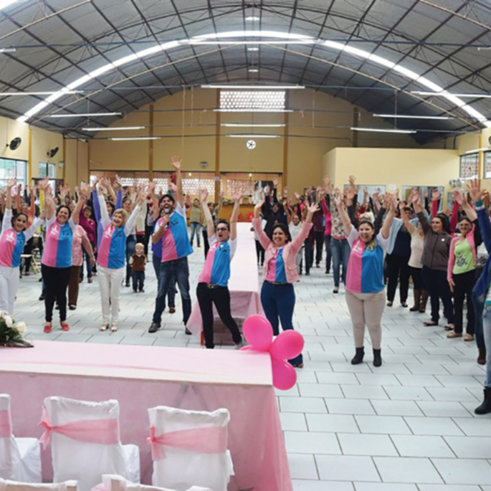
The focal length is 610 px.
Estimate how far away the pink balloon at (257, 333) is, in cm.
375.6
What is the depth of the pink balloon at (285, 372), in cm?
361.1
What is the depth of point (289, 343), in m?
3.615
